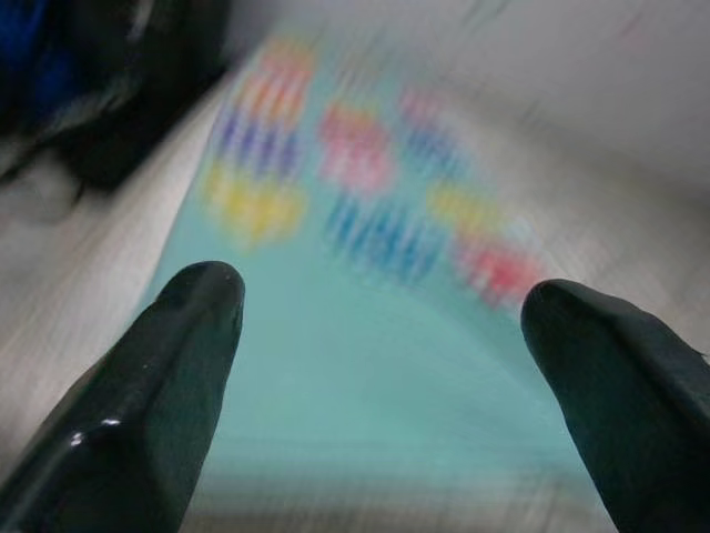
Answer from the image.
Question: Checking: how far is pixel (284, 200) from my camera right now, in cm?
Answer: 55.3

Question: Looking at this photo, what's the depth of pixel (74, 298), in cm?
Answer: 32.4

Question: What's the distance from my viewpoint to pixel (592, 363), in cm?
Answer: 7.7

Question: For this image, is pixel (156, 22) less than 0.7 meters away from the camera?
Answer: no

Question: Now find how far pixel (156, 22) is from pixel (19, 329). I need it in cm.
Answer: 93.0

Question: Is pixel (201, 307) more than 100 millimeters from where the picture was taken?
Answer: no

